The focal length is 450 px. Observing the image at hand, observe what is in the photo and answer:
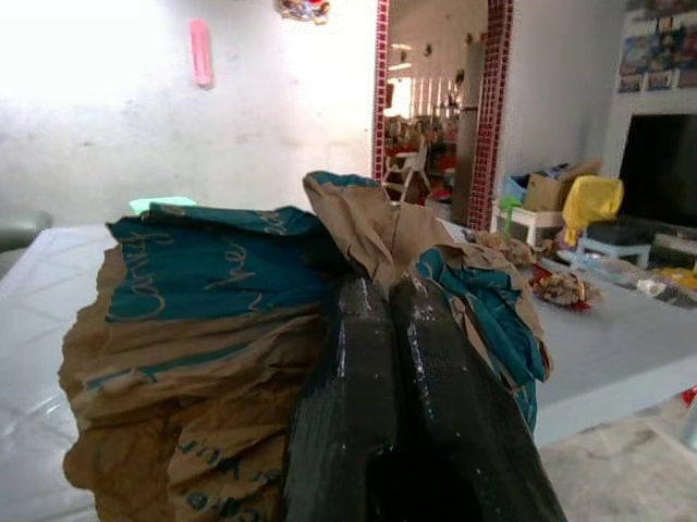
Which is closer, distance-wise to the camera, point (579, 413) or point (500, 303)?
point (500, 303)

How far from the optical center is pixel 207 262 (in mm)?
112

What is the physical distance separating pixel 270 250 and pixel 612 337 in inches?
17.13

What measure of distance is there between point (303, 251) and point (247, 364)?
37mm

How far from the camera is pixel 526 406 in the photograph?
0.373 feet

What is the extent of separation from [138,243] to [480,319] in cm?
9.2

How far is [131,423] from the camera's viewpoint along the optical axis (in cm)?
8.6

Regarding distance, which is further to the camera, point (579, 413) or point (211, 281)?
point (579, 413)

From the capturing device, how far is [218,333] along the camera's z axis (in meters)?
0.10

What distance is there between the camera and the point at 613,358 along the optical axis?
39.6cm

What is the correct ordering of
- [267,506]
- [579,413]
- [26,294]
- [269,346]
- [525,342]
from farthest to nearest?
1. [26,294]
2. [579,413]
3. [525,342]
4. [269,346]
5. [267,506]

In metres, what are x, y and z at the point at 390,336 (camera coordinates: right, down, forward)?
(0.007, 0.012, 0.072)

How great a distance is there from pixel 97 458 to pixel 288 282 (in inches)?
2.14

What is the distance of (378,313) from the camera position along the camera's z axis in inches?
3.05

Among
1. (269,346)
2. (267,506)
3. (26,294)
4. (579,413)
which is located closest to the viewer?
(267,506)

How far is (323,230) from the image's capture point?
12.1 cm

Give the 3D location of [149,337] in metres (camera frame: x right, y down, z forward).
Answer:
(-0.043, 0.017, 0.096)

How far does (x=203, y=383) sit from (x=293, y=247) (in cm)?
4.4

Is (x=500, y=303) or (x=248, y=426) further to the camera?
(x=500, y=303)

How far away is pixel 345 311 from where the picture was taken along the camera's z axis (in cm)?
7.7

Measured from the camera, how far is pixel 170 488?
0.248ft

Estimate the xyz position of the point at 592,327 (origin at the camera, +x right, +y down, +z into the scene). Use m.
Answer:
(0.256, 0.071, 0.463)
